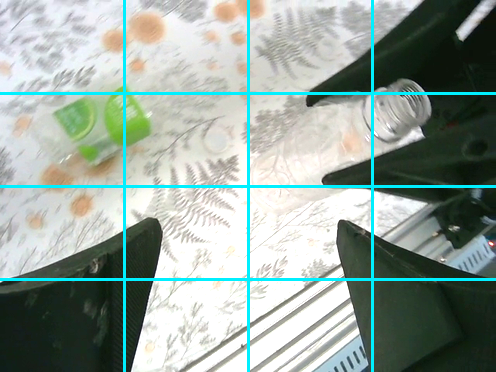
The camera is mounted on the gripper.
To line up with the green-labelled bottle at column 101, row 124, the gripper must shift left.
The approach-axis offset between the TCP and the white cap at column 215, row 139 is 21 centimeters.
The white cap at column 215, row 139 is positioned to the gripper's left.
